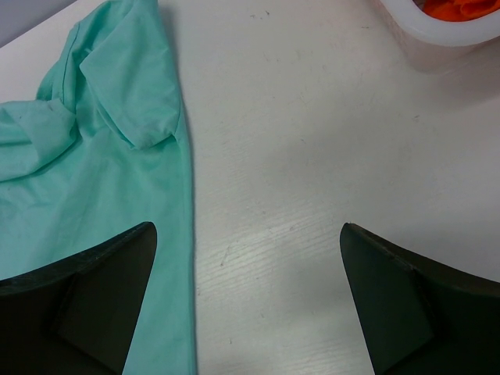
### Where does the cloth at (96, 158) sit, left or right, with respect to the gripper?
left

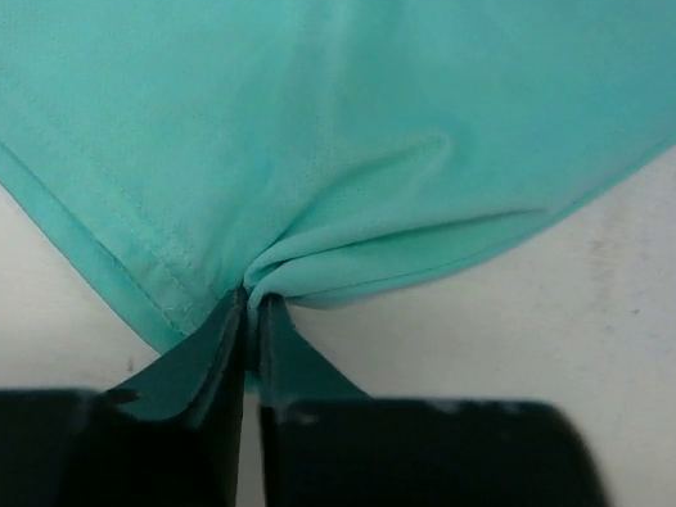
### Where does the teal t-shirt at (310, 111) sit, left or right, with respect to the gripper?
right

